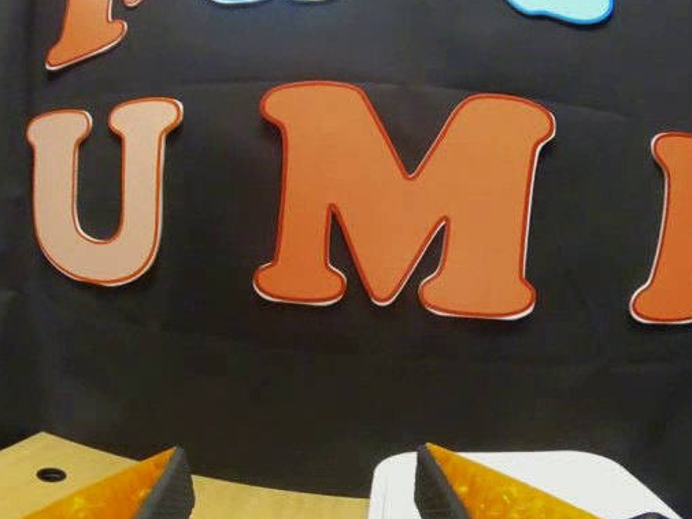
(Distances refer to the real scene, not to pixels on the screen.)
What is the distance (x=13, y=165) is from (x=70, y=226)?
206mm

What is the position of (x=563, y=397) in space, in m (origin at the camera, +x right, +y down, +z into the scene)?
(0.314, 0.216, 0.536)

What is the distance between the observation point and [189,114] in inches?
20.73

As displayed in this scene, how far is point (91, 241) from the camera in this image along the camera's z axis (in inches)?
22.95

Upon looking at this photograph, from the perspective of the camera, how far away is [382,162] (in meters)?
0.507

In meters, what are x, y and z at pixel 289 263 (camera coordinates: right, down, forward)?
(-0.070, 0.006, 0.547)

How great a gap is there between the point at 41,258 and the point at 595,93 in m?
0.881

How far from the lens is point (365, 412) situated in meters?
0.578

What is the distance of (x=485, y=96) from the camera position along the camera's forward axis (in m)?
0.475

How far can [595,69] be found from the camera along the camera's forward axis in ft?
1.476

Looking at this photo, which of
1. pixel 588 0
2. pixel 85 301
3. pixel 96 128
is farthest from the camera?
pixel 85 301

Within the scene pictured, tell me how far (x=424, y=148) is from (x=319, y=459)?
0.522m

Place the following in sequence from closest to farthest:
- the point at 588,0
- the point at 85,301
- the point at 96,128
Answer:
the point at 588,0 → the point at 96,128 → the point at 85,301

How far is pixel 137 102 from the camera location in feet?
1.742

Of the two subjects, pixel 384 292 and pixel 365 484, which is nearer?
pixel 384 292

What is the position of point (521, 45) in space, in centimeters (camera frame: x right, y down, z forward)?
(22.9, -30.3, 45.9)

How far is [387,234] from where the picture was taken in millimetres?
523

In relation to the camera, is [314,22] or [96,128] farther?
[96,128]

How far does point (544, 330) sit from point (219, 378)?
46.0 cm

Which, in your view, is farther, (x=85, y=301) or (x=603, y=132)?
(x=85, y=301)

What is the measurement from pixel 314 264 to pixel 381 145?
18.5 centimetres

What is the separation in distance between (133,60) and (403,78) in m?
0.387

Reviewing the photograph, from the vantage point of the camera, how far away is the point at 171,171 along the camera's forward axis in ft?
1.787
